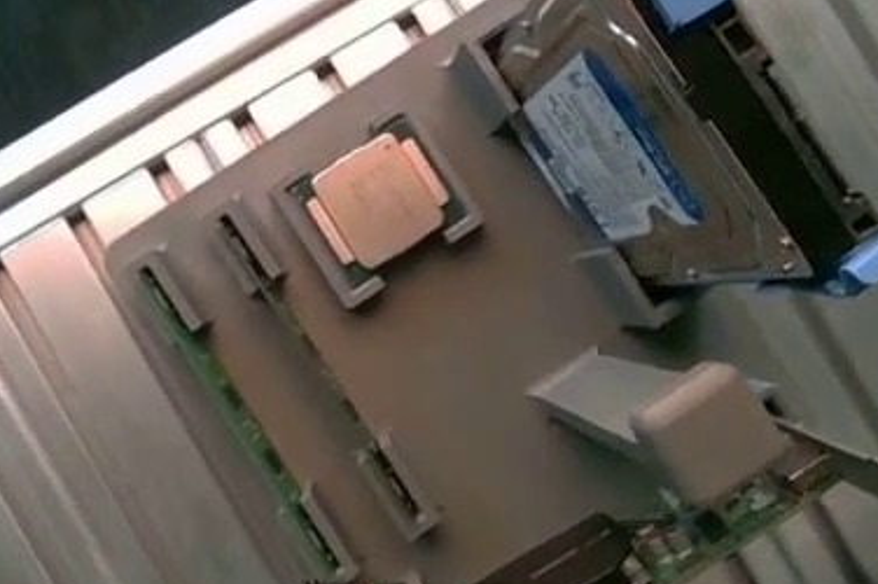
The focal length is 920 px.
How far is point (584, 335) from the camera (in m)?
0.368
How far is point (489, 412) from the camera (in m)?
0.366
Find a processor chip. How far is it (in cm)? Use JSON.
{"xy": [377, 202], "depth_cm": 35.7}
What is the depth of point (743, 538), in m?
0.286
